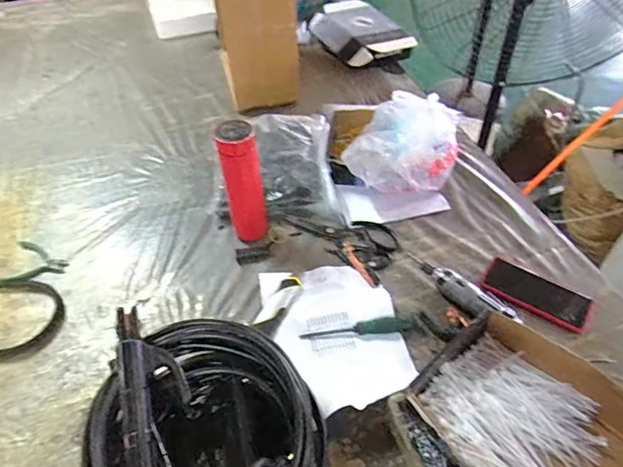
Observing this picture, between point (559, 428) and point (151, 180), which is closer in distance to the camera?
point (559, 428)

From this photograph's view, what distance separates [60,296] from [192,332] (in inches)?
15.14

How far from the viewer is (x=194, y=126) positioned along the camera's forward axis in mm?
1131

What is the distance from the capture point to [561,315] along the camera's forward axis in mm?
761

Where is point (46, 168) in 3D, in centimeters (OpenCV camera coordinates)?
(-59.7, -14.5, 103.8)

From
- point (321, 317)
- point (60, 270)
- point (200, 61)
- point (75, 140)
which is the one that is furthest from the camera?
point (200, 61)

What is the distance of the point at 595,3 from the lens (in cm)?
112.8

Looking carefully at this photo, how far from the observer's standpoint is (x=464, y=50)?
3.989 feet

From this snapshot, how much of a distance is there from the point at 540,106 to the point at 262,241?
2.16m

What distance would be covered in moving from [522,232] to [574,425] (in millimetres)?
415

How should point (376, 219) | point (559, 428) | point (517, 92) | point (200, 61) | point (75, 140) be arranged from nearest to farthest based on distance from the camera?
1. point (559, 428)
2. point (376, 219)
3. point (75, 140)
4. point (200, 61)
5. point (517, 92)

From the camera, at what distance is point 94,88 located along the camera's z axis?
1269mm

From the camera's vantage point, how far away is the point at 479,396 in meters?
0.59

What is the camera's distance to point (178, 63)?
1.37m

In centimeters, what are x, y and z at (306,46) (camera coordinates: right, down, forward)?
(-1.4, -55.6, 137.3)

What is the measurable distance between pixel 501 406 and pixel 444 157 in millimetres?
469

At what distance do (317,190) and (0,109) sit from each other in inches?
35.87

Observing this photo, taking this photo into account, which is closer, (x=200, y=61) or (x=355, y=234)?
(x=355, y=234)

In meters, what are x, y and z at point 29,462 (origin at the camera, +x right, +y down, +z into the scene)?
(-0.379, 0.308, 0.621)

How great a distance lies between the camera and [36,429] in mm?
650

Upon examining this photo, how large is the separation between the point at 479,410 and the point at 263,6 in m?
0.89

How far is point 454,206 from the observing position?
3.120 ft

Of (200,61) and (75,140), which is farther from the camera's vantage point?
(200,61)
